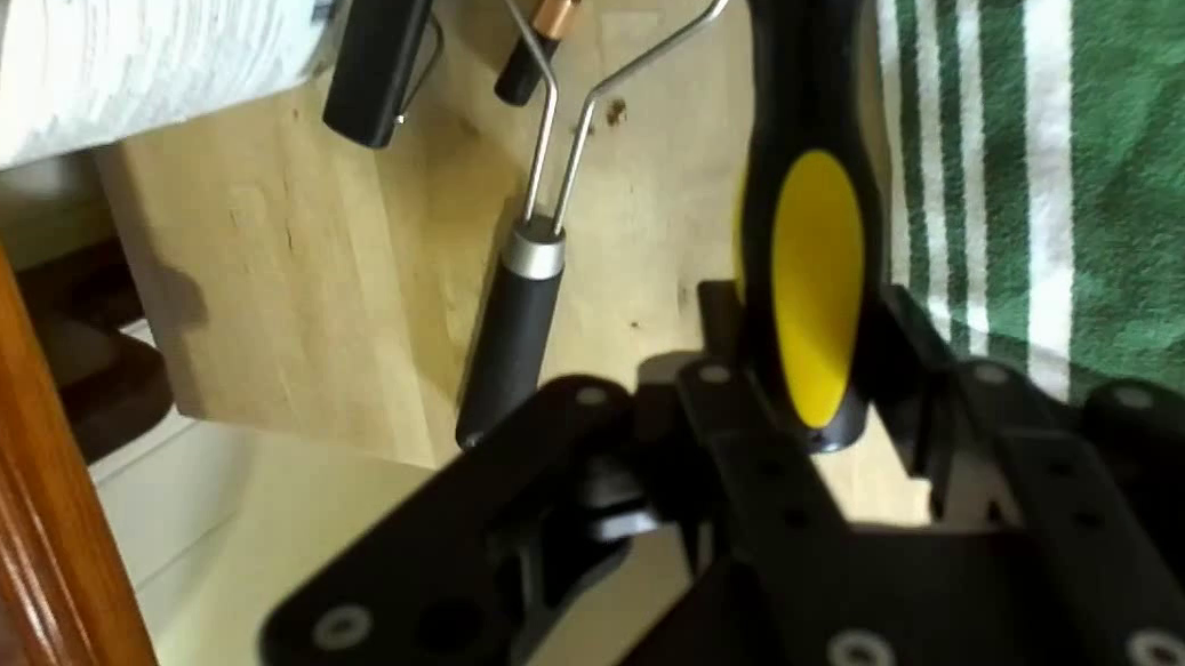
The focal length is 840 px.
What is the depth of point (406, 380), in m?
0.417
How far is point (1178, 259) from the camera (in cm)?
24.6
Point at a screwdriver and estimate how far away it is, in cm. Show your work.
Position in the image: (808, 235)
Endpoints: (749, 147), (864, 147)
Size in pixels = 864 − 749 = 115 px
Real size ≈ 2.2 cm
Depth = focal length × real size / size in pixels = 840 × 2.2 / 115 = 16.1 cm
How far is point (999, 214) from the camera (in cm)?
25.8
